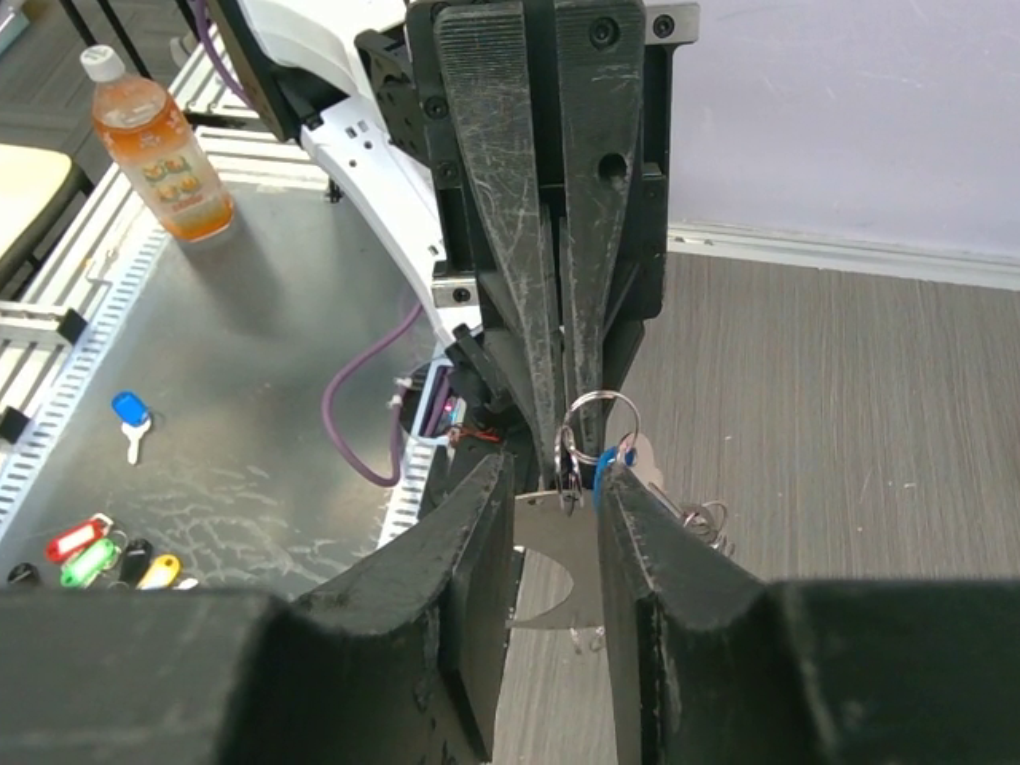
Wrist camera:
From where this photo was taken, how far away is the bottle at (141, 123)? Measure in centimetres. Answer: Estimated at 64.7 centimetres.
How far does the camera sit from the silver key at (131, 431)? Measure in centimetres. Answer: Estimated at 65.6 centimetres.
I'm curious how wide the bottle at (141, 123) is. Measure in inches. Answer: roughly 3.1 inches
